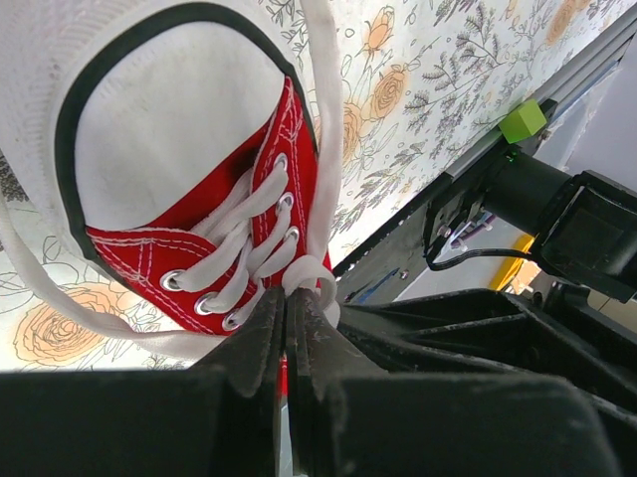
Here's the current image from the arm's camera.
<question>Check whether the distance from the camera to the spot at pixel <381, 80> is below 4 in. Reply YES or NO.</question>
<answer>NO.</answer>
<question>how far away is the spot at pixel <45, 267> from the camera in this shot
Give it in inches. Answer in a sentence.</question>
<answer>The range from the camera to the spot at pixel <45, 267> is 5.5 in.</answer>
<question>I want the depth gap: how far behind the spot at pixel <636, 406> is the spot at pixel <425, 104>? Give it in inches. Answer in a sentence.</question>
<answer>The camera's distance to the spot at pixel <425, 104> is greater than its distance to the spot at pixel <636, 406> by 6.0 in.</answer>
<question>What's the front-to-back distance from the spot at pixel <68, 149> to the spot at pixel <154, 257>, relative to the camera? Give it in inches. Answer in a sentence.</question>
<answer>In this image, the spot at pixel <154, 257> is behind the spot at pixel <68, 149> by roughly 1.1 in.</answer>
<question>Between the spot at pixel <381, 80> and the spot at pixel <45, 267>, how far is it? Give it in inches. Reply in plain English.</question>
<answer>Straight-line distance, the spot at pixel <45, 267> to the spot at pixel <381, 80>: 6.9 in.</answer>
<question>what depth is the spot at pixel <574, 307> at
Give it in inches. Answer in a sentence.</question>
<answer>The estimated depth of the spot at pixel <574, 307> from the camera is 6.6 in.</answer>
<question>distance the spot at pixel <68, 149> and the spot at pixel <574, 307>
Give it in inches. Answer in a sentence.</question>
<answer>A string stretched from the spot at pixel <68, 149> to the spot at pixel <574, 307> would measure 6.9 in.</answer>
